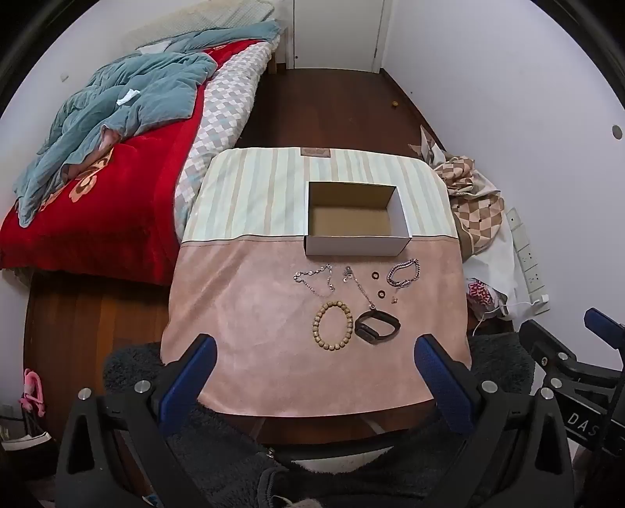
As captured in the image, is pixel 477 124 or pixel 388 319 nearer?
pixel 388 319

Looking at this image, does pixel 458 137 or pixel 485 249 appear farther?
pixel 458 137

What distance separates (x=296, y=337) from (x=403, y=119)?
1.73 metres

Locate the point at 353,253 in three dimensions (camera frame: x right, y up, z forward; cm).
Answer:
(7.1, 2.1, 43.6)

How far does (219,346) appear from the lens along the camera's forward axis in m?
0.36

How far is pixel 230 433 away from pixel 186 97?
0.89 meters

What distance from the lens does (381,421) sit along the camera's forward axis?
0.71 meters

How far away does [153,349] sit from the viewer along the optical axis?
0.35 meters

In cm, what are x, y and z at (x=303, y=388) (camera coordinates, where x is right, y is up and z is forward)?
(-1.7, -19.6, 34.5)

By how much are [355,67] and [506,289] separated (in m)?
2.38

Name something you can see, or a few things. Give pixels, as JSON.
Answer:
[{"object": "thin chains", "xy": [317, 278]}]

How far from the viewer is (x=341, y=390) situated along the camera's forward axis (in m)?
0.34

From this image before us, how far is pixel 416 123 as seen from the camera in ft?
4.70

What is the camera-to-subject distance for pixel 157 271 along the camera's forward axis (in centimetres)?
57.9

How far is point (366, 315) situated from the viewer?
0.40m

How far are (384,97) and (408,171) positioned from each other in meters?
1.57

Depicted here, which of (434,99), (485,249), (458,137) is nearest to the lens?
(485,249)

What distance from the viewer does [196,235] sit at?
0.45 m
